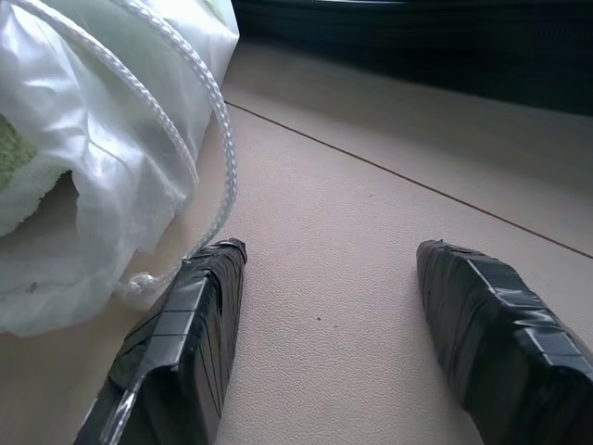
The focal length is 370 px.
Is the spot at pixel <263, 189> at a shallower depth than the spot at pixel <44, 400>?
1: No
2: Yes

1: No

Depth ordering question: the spot at pixel <469, 289> in front of the spot at pixel <198, 247> relative to the camera?
1: Yes
2: No

1: Yes

whats closer to the camera the spot at pixel <202, 261> or the spot at pixel <337, 151>
1: the spot at pixel <202, 261>
2: the spot at pixel <337, 151>

1: the spot at pixel <202, 261>

How far away does the spot at pixel <375, 358> sit from the point where this was shot? No need to be exact.

4 inches

The spot at pixel <202, 261> and the spot at pixel <375, 358>: distance?
1: 2 inches
2: 1 inch

1: 2 inches

